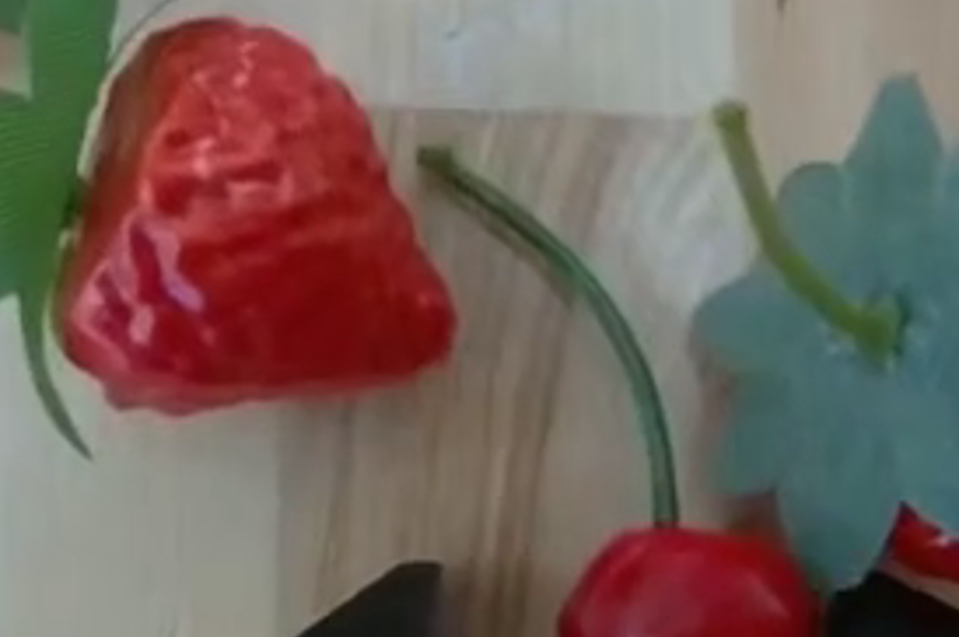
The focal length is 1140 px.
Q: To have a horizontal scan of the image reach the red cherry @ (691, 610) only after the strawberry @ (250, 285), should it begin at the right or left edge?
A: left
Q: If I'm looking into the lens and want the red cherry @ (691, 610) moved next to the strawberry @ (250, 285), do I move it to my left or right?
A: right
